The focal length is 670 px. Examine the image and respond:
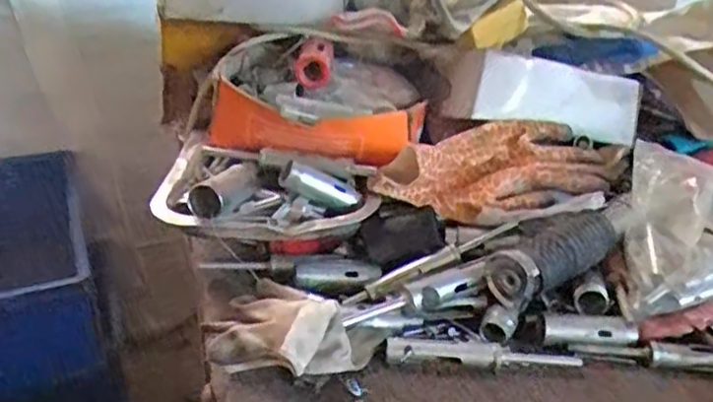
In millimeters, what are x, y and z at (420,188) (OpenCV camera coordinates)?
(54, -11, 573)

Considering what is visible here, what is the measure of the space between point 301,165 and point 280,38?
19.2 centimetres

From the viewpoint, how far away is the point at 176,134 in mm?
751

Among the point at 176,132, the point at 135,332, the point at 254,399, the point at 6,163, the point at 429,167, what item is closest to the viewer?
the point at 254,399

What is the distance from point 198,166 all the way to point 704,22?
498mm

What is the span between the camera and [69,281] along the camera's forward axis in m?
0.799

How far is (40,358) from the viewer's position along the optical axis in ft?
2.667

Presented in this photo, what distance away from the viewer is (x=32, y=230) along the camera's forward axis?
1102 mm

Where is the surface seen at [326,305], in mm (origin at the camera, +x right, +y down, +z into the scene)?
(-20, 69, 440)

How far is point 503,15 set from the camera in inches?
24.25

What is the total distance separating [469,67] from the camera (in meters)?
0.629

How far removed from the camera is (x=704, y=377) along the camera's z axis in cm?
48.0

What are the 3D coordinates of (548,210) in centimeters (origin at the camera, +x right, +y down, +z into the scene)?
(15.5, 0.8, 54.5)

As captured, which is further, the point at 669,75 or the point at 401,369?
the point at 669,75

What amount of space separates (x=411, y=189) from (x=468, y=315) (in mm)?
115

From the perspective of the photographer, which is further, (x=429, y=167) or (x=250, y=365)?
(x=429, y=167)

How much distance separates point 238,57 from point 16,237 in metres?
0.640

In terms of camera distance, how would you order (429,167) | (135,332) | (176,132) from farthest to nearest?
(135,332), (176,132), (429,167)

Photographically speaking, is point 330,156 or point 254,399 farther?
point 330,156

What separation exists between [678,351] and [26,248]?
3.215ft

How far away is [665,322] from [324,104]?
1.064ft

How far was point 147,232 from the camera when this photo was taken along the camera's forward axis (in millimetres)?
1202

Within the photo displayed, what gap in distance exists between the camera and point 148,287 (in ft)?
4.218
